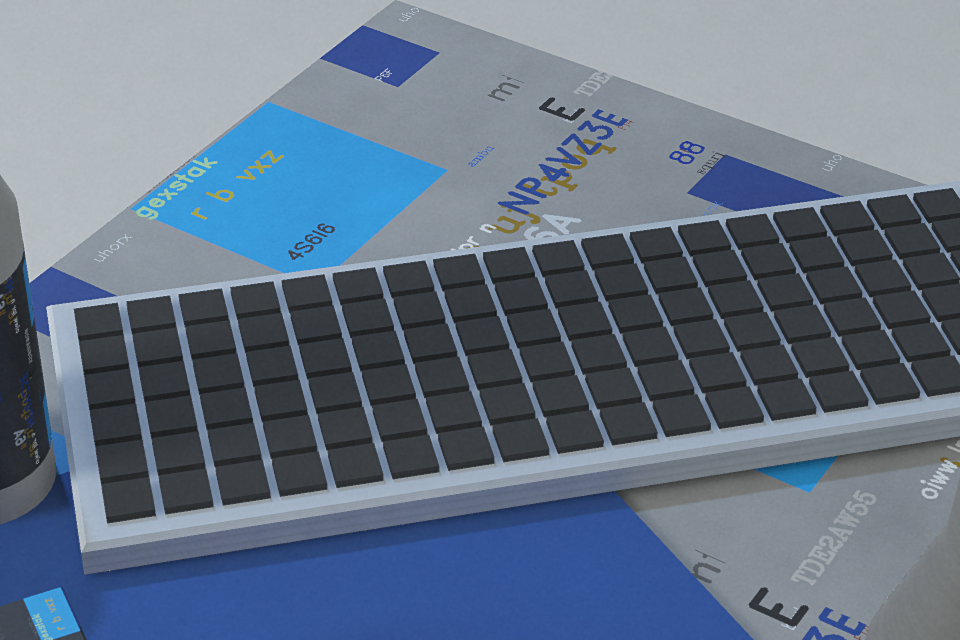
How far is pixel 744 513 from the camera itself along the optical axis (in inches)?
30.96

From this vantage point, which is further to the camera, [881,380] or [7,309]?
[881,380]

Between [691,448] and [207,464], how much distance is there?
0.163 meters

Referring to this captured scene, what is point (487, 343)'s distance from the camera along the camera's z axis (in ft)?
2.711

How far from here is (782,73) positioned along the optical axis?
7.682ft

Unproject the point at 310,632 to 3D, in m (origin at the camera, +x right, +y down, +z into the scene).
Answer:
(-0.054, 0.100, 0.741)

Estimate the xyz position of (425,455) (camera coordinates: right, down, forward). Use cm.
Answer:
(-1.8, 4.5, 78.0)

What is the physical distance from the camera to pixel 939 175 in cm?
220.6

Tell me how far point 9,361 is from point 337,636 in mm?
137

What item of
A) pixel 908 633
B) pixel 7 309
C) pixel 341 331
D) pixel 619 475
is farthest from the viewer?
pixel 341 331

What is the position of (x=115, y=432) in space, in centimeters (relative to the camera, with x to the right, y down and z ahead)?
(-12.4, 3.8, 78.9)

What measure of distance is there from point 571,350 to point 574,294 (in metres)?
0.029

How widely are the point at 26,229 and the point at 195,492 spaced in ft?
4.626

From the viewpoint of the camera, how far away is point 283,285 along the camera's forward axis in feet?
2.794

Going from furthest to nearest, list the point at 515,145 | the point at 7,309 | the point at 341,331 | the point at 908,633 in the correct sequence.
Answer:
the point at 515,145 > the point at 341,331 > the point at 7,309 > the point at 908,633

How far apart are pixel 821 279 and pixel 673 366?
76 mm

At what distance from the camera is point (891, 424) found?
80.1 cm

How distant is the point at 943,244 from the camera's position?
0.876 meters

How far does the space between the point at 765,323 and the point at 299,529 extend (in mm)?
189

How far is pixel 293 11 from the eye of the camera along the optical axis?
2.428 m

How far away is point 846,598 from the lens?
756 mm

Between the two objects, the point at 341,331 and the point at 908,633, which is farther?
the point at 341,331
